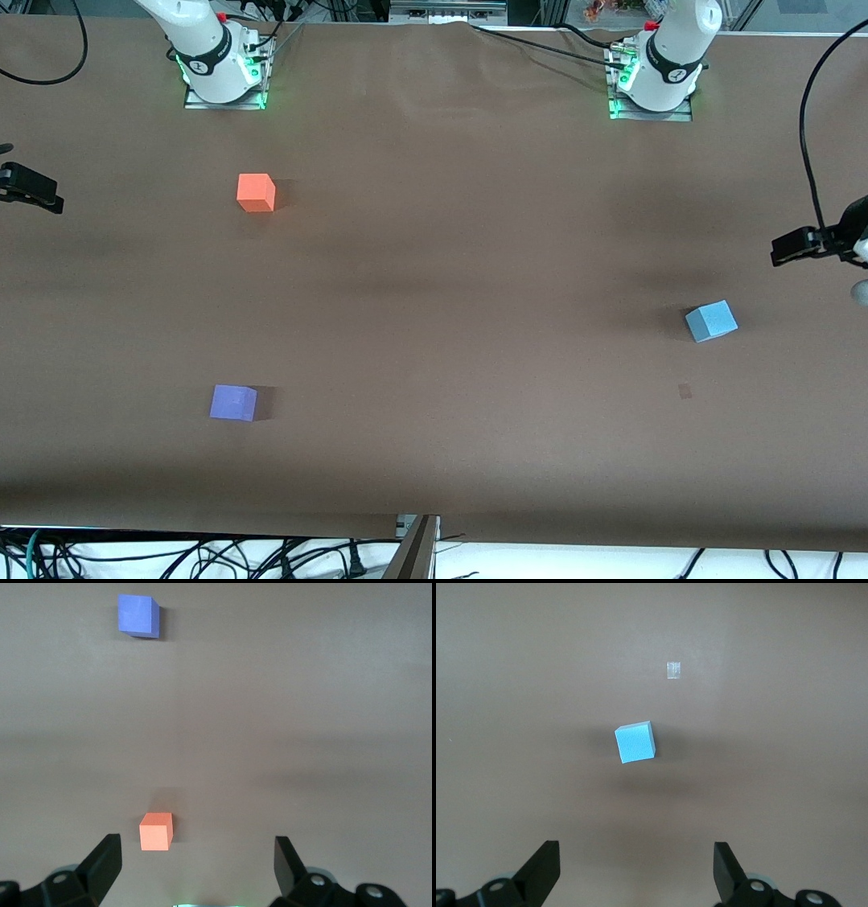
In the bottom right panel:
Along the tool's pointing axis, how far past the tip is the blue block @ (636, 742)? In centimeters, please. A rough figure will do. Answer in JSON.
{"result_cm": 30}

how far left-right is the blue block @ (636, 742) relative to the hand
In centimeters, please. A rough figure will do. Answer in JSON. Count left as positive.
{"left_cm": 2}

